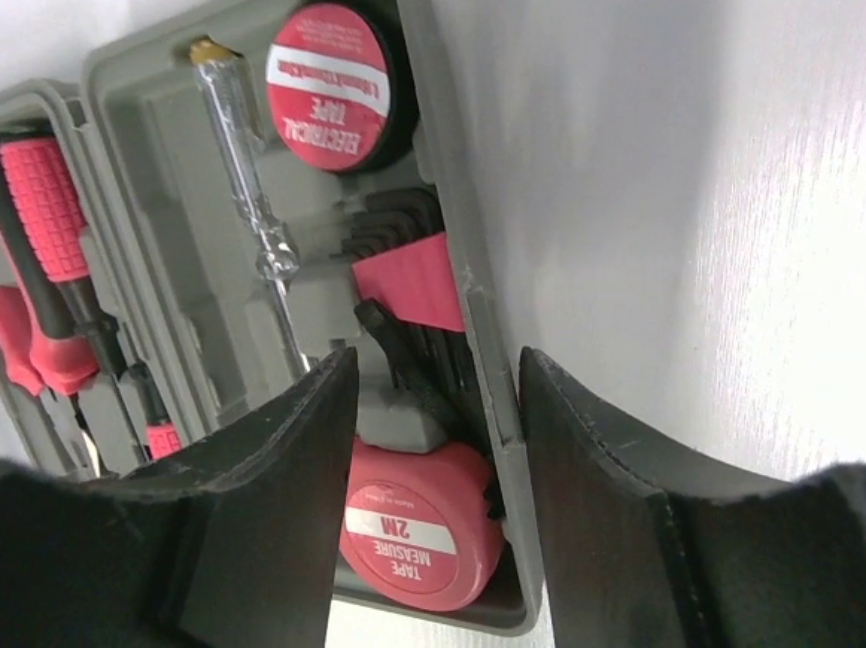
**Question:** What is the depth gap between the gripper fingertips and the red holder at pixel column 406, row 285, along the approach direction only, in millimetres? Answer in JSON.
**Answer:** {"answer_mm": 26}

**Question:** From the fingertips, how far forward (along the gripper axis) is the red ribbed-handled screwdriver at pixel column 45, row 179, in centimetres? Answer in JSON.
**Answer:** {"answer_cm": 8.2}

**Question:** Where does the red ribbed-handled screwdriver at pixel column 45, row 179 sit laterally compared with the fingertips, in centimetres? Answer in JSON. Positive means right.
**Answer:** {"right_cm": -13.9}

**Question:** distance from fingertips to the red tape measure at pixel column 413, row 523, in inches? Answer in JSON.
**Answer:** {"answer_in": 2.4}

